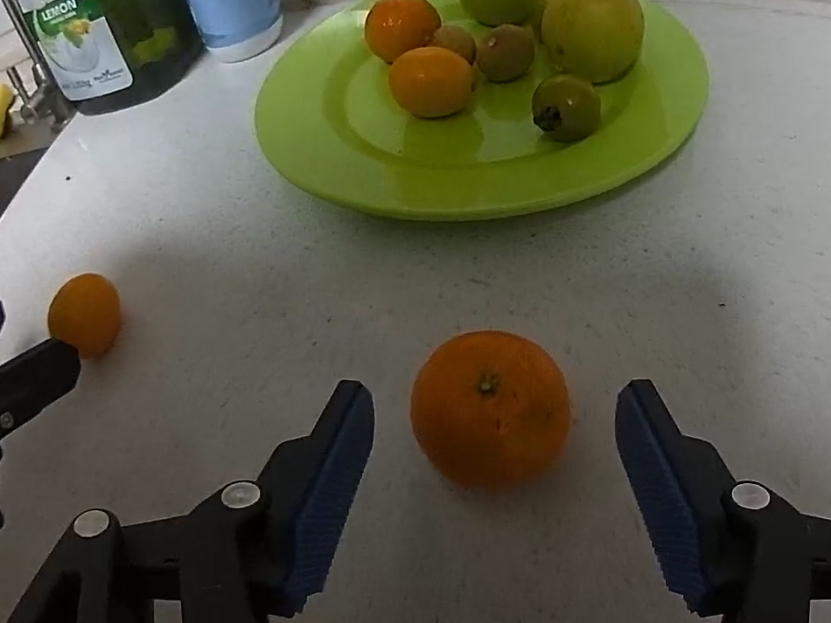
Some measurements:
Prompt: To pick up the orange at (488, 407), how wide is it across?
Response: 0.040 meters

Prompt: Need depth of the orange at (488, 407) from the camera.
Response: 0.123 meters

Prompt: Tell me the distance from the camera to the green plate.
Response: 0.241 meters

